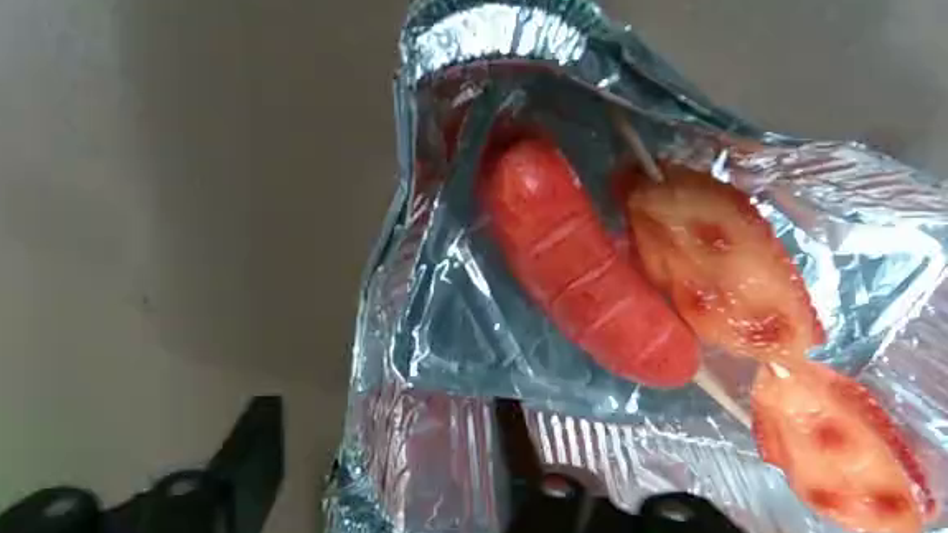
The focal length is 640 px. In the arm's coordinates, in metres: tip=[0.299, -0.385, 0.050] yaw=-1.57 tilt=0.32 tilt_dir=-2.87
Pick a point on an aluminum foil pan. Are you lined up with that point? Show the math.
Aluminum foil pan: at (498, 42)
Going straight down, the gripper lands at: (388, 392)
Gap right in the image ~ 0.025 m
Gap up in the image ~ 0.089 m
Image right, in the arm's axes = (cos(yaw), sin(yaw)) = (cos(-1.57), sin(-1.57)) = (0.001, -1.000)
Image up, in the arm's axes = (-sin(yaw), cos(yaw)) = (1.000, 0.001)
Move = gap right * image right + gap up * image up = 0.025 * (0.001, -1.000) + 0.089 * (1.000, 0.001) = (0.089, -0.025) m
New position = tip + move = (0.299, -0.385) + (0.089, -0.025) = (0.388, -0.410) m
Distance to move = sqrt(0.089**2 + (-0.025)**2) = 0.092 m
Lined up (within 0.02 m)? 0.092 >= 0.02, so no
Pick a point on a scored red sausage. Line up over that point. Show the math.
Scored red sausage: at (558, 248)
Going straight down, the gripper lands at: (388, 392)
Gap right in the image ~ 0.049 m
Gap up in the image ~ 0.029 m
Image right, in the arm's axes = (cos(yaw), sin(yaw)) = (cos(-1.57), sin(-1.57)) = (0.001, -1.000)
Image up, in the arm's axes = (-sin(yaw), cos(yaw)) = (1.000, 0.001)
Move = gap right * image right + gap up * image up = 0.049 * (0.001, -1.000) + 0.029 * (1.000, 0.001) = (0.029, -0.049) m
New position = tip + move = (0.299, -0.385) + (0.029, -0.049) = (0.328, -0.434) m
Distance to move = sqrt(0.029**2 + (-0.049)**2) = 0.057 m
Lined up to begin with (within 0.02 m)? 0.057 >= 0.02, so no
